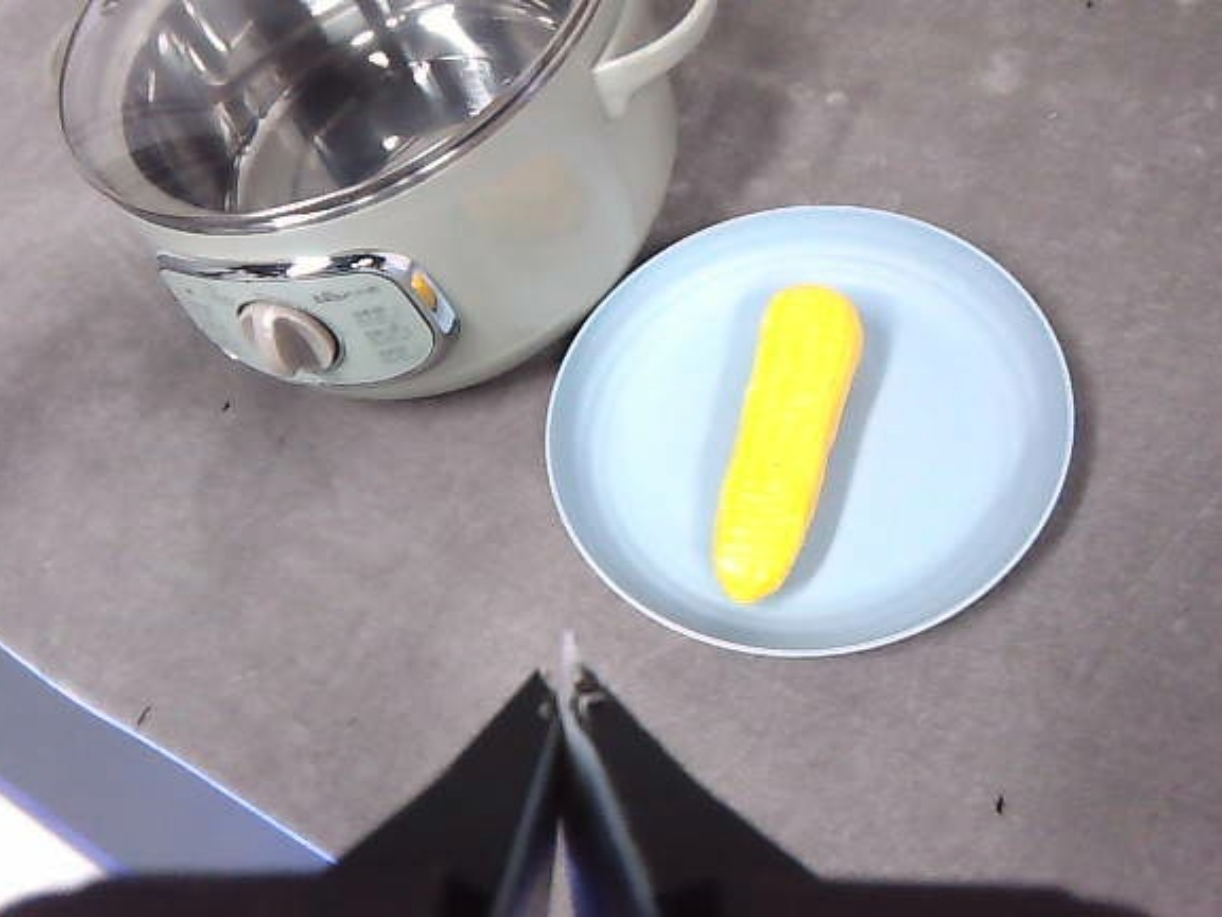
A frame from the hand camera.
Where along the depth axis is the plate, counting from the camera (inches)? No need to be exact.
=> 15 inches.
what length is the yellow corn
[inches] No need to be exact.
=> 5 inches.
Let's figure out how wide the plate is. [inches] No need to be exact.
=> 8 inches.
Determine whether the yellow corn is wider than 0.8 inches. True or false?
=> True.
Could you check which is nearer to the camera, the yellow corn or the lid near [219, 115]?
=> The yellow corn.
